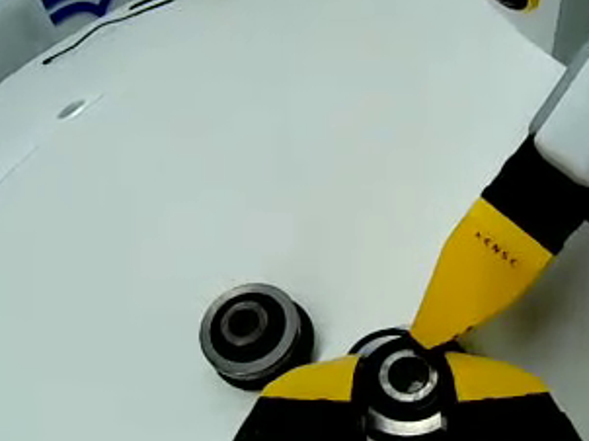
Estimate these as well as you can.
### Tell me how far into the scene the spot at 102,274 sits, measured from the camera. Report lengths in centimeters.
Roughly 22.8 centimeters

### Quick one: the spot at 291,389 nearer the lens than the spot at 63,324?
Yes

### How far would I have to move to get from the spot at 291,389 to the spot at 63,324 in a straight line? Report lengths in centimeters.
Roughly 17.7 centimeters

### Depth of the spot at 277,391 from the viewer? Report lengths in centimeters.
Roughly 9.3 centimeters

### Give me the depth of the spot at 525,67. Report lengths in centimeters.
Roughly 27.3 centimeters

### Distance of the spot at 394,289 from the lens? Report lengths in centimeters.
Roughly 17.2 centimeters

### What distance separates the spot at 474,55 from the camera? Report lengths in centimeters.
Roughly 30.3 centimeters

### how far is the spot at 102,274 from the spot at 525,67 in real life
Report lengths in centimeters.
Roughly 33.7 centimeters

